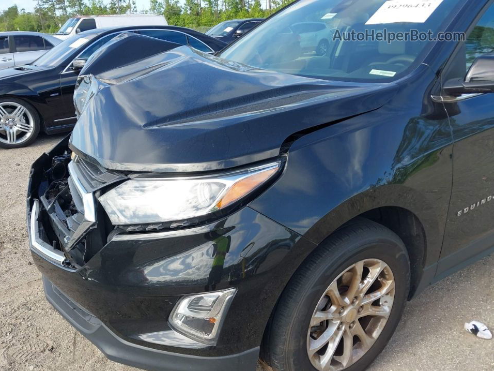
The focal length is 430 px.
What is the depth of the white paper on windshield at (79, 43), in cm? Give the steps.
Edges: (72, 47), (85, 38)
True size ≈ 25.3 cm
Apparent size = √((85 - 72)² + (47 - 38)²) = 16 px
Distance = focal length · true size / apparent size = 430 · 25.3 / 16 = 679.9 cm
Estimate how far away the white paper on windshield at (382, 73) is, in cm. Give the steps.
Edges: (369, 71), (395, 74)
True size ≈ 12.3 cm
Apparent size = √((395 - 369)² + (74 - 71)²) = 26 px
Distance = focal length · true size / apparent size = 430 · 12.3 / 26 = 203.4 cm
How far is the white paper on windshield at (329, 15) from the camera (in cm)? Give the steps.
Edges: (320, 18), (337, 13)
True size ≈ 10.0 cm
Apparent size = √((337 - 320)² + (18 - 13)²) = 18 px
Distance = focal length · true size / apparent size = 430 · 10.0 / 18 = 238.9 cm
